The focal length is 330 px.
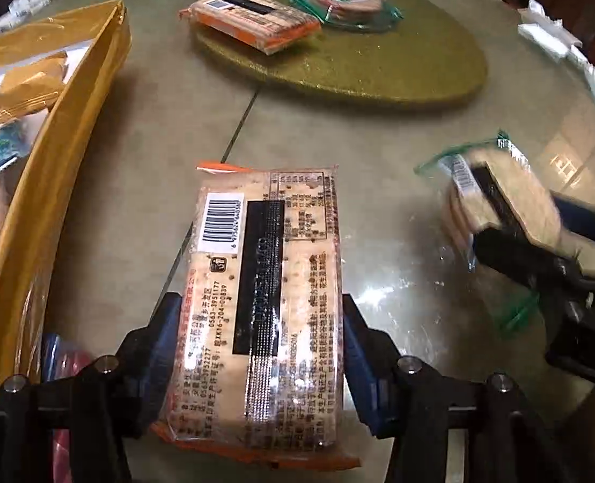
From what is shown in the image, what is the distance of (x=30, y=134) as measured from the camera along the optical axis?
142 millimetres

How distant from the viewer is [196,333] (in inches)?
4.09

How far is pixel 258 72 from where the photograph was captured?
226mm

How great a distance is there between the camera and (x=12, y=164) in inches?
4.77

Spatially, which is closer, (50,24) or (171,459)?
(171,459)

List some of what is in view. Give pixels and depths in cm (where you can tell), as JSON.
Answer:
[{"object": "gold turntable", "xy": [395, 66], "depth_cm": 24.5}, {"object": "orange-edged cracker pack", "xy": [262, 308], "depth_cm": 10.7}, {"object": "round glass-topped table", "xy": [166, 151]}, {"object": "green-wrapped round pack", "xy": [342, 3], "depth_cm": 24.9}, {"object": "gold box", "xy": [70, 132], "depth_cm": 13.3}]

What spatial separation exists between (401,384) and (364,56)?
0.842 ft

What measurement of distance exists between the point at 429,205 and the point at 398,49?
0.536 feet

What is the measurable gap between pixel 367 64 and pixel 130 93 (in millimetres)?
202

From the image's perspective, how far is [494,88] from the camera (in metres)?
0.286

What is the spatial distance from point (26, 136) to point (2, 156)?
2.8cm

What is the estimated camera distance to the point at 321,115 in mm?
234

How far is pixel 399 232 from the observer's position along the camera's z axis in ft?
0.632

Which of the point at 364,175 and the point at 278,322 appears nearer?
the point at 278,322

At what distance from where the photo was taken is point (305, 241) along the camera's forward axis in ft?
0.393

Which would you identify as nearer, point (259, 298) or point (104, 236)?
point (259, 298)

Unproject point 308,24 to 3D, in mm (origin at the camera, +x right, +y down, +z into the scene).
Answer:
(13, -167, 217)

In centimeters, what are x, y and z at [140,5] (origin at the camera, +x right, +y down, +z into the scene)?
(-20.3, -31.7, 32.4)
